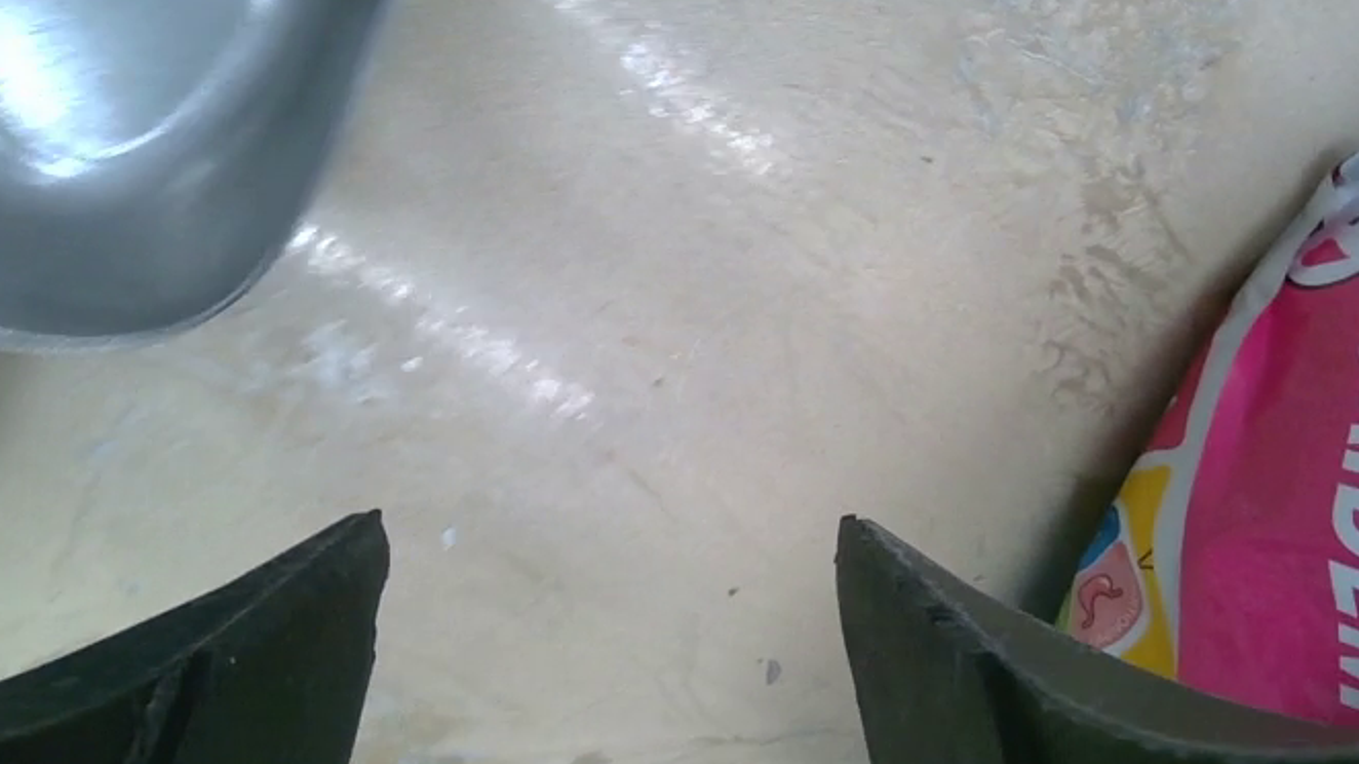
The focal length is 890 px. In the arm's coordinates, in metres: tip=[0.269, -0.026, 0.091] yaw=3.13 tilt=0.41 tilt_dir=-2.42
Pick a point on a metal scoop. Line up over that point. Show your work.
Metal scoop: pixel (66, 52)
Where the gripper would land: (515, 302)
Error right in the picture ≈ -0.079 m
Error up in the picture ≈ 0.064 m
Picture right, in the arm's axes = (cos(yaw), sin(yaw)) = (cos(3.13), sin(3.13)) = (-1.000, 0.012)
Picture up, in the arm's axes = (-sin(yaw), cos(yaw)) = (-0.012, -1.000)
Move = error right × picture right + error up × picture up = -0.079 × (-1.000, 0.012) + 0.064 × (-0.012, -1.000) = (0.078, -0.065) m
New position = tip + move = (0.269, -0.026) + (0.078, -0.065) = (0.347, -0.091) m
Distance to move = √(0.078² + (-0.065)²) = 0.102 m
Lined up already (within 0.02 m)? 0.102 ≥ 0.02, so no
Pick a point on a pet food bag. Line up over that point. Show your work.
Pet food bag: pixel (1294, 580)
Where the gripper would land: (515, 302)
Error right in the picture ≈ 0.195 m
Error up in the picture ≈ -0.072 m
Picture right, in the arm's axes = (cos(yaw), sin(yaw)) = (cos(3.13), sin(3.13)) = (-1.000, 0.012)
Picture up, in the arm's axes = (-sin(yaw), cos(yaw)) = (-0.012, -1.000)
Move = error right × picture right + error up × picture up = 0.195 × (-1.000, 0.012) + (-0.072) × (-0.012, -1.000) = (-0.194, 0.074) m
New position = tip + move = (0.269, -0.026) + (-0.194, 0.074) = (0.075, 0.048) m
Distance to move = √((-0.194)² + 0.074²) = 0.208 m
Lined up already (within 0.02 m)? 0.208 ≥ 0.02, so no
